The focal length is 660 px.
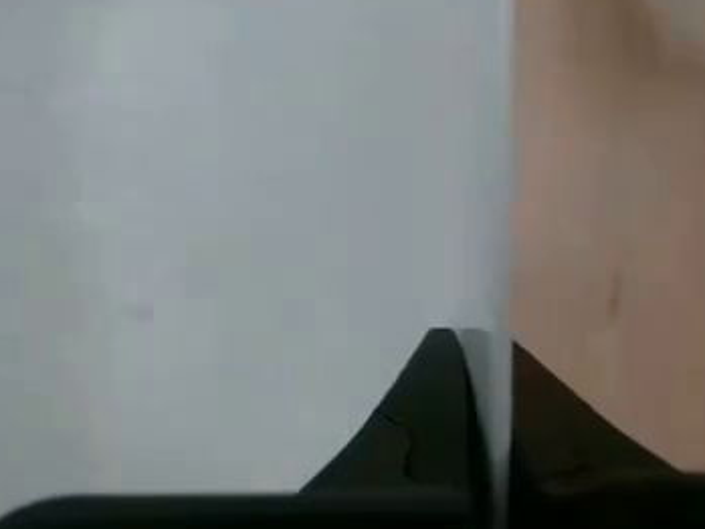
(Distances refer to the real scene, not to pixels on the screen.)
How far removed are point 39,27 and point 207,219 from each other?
0.059 meters

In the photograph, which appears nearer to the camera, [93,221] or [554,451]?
[554,451]

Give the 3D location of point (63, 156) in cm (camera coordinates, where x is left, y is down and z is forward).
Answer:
(6.8, -2.6, 15.6)

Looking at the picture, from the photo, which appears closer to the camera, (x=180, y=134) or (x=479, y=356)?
(x=479, y=356)

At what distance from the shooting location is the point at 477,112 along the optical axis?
0.514 feet

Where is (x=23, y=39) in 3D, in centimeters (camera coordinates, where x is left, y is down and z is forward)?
(7.7, -5.3, 15.4)

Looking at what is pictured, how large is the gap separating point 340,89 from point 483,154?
3.8 centimetres

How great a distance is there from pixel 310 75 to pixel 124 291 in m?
0.068

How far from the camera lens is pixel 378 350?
0.534 feet

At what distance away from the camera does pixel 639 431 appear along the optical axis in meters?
0.168

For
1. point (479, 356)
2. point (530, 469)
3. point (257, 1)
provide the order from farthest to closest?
point (257, 1) → point (479, 356) → point (530, 469)

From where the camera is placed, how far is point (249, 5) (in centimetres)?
15.4

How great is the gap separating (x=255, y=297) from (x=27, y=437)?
0.065 m

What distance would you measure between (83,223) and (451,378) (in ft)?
0.357

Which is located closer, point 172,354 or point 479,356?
point 479,356

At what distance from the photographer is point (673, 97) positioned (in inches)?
6.33

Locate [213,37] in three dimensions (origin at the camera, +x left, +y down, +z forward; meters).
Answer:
(0.033, -0.054, 0.155)

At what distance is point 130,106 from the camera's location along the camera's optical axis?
156 millimetres

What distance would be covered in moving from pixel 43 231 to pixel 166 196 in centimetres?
3.0

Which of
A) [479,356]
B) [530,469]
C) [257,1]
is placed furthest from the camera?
[257,1]

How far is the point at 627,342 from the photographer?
166 mm

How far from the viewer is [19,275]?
0.520 feet

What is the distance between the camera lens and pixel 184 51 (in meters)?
0.155
